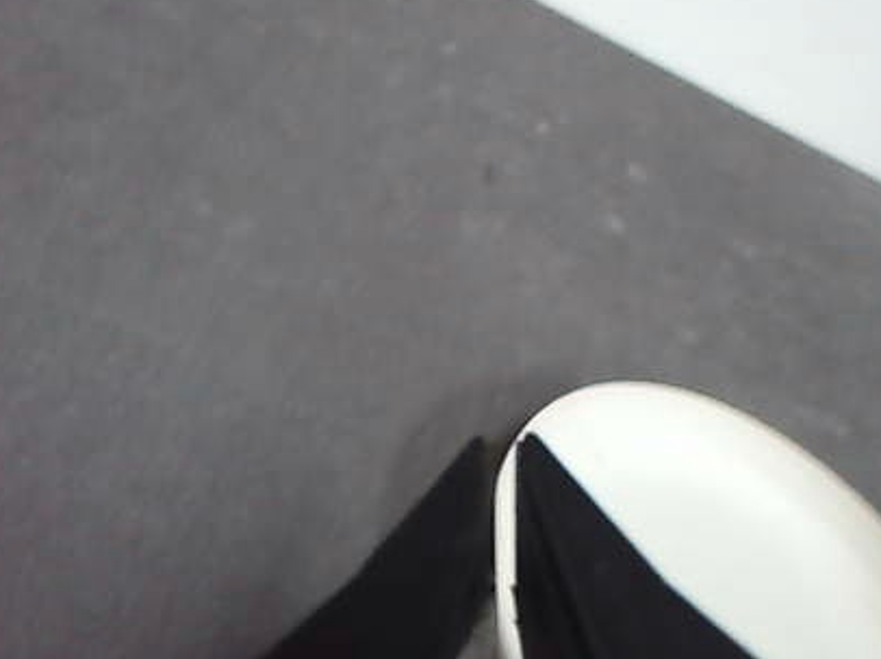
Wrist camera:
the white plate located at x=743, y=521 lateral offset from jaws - Right 9.0 centimeters.
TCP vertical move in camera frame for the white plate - Down.
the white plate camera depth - 38.2 centimeters.
